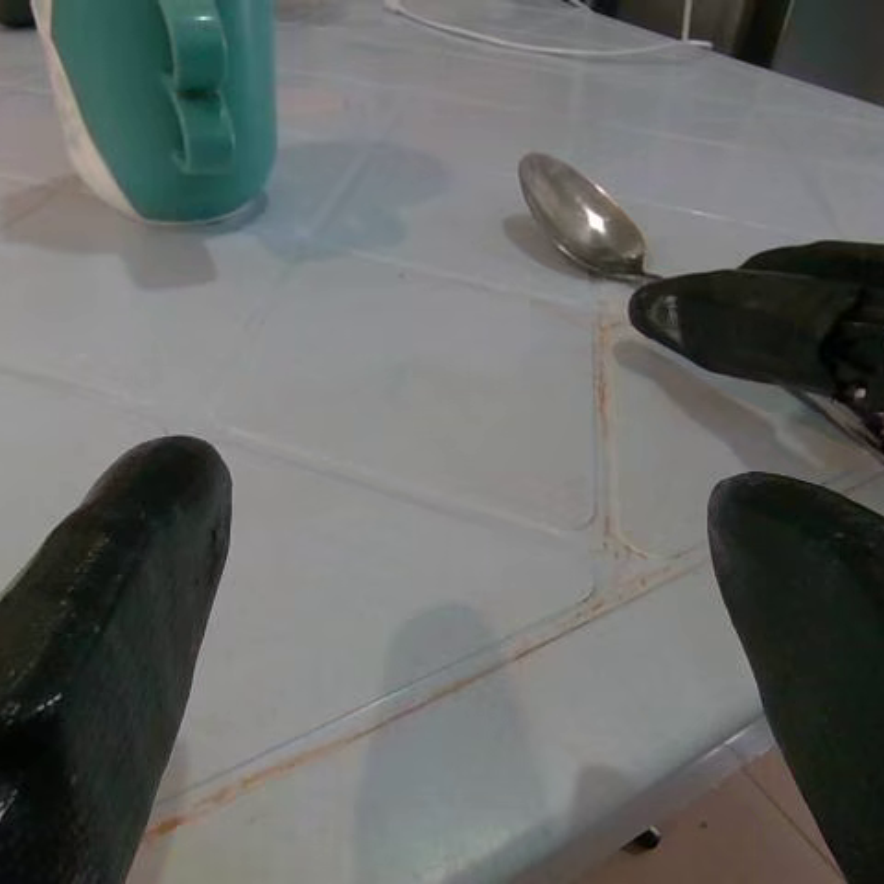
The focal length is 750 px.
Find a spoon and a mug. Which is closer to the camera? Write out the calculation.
Spoon: pixel (582, 220), depth ≈ 27.8 cm
Mug: pixel (164, 87), depth ≈ 23.5 cm
Depths: 23.5 < 27.8
Closer: mug
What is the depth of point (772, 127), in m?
0.46
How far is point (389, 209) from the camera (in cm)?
31.4
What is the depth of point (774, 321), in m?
0.20
